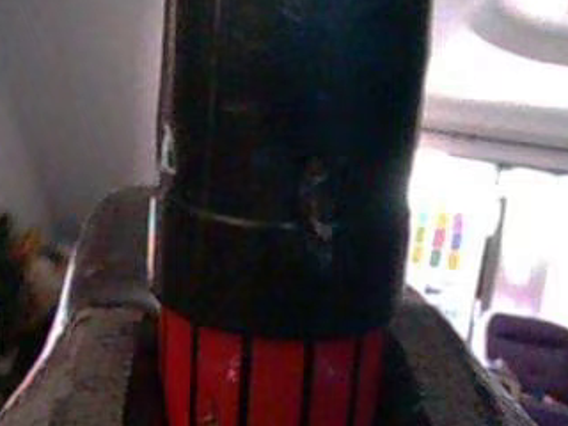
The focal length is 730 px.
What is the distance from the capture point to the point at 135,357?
0.065 m

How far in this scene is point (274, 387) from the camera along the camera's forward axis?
0.060 metres

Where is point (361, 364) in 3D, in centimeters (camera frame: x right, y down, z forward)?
(0.7, 1.3, 6.4)

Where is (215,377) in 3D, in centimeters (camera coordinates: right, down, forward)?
(-0.6, 1.4, 6.1)

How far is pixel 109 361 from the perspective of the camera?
0.064 m

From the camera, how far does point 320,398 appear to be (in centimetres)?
6.2

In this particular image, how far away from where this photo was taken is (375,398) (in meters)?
0.067

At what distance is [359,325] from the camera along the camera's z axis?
2.44 inches

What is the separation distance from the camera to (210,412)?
0.201 feet

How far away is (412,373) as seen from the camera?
0.225 ft

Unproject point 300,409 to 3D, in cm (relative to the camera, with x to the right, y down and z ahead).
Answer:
(0.1, 1.7, 6.1)

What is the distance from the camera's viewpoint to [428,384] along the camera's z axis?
0.222 ft
